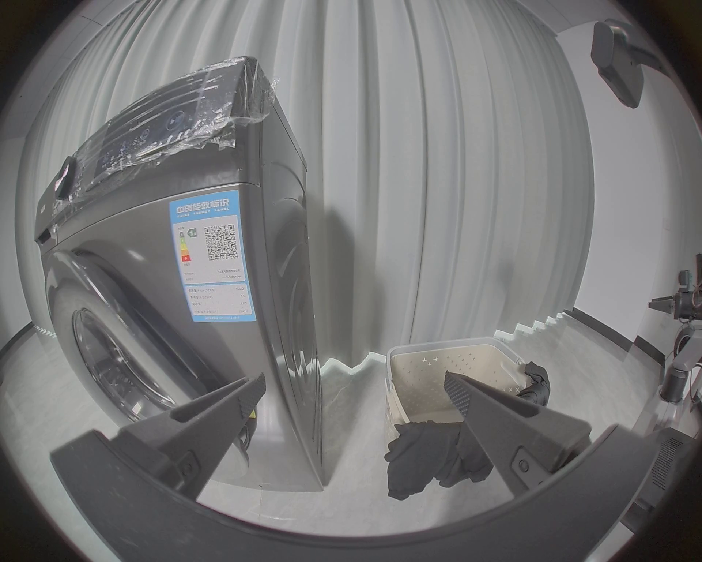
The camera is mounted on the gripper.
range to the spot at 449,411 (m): 0.60
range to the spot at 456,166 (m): 0.63
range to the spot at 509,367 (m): 0.42
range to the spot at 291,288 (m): 0.27
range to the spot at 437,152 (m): 0.65
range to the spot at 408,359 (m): 0.51
